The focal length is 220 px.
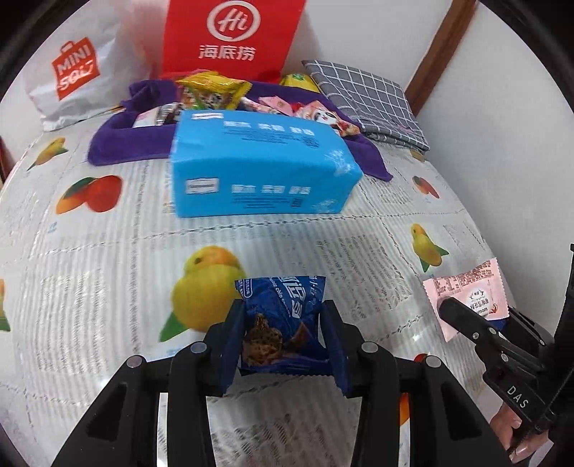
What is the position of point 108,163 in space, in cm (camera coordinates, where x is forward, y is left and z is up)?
(17.2, 19.0, 9.4)

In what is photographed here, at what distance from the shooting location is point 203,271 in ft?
0.480

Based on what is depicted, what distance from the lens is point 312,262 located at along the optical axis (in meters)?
0.175

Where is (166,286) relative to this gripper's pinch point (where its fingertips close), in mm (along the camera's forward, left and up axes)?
(2, 77, 10)

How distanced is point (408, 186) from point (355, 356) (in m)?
0.324

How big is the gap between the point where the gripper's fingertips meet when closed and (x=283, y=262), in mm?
45

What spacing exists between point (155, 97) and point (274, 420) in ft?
1.427

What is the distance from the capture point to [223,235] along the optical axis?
16.6 centimetres

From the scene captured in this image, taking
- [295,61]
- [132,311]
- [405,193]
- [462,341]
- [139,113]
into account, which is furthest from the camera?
[295,61]

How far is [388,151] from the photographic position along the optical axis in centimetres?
36.9

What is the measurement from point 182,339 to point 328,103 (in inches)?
16.30

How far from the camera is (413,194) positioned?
296mm

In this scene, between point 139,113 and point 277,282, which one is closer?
point 277,282

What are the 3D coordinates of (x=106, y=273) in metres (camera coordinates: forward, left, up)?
(0.121, 0.127, -0.017)

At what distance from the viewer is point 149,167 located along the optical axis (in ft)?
0.606

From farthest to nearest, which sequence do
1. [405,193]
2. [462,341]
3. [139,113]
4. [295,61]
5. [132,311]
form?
[295,61] → [405,193] → [139,113] → [462,341] → [132,311]

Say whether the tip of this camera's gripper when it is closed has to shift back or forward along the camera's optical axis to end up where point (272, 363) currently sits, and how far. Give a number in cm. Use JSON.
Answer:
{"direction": "back", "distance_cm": 2.8}

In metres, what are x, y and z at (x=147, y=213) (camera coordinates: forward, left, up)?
(0.158, 0.113, 0.030)

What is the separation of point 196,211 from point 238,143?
0.062 meters

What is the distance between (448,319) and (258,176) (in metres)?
0.177

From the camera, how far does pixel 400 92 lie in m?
0.458

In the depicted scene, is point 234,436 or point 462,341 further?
point 462,341

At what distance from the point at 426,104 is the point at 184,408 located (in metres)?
0.831

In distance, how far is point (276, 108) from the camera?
0.887 ft

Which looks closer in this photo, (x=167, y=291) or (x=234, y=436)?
(x=234, y=436)

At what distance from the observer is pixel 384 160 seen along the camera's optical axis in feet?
1.083

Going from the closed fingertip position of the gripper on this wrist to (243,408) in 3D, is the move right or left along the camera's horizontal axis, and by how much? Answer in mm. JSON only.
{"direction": "left", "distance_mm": 22}
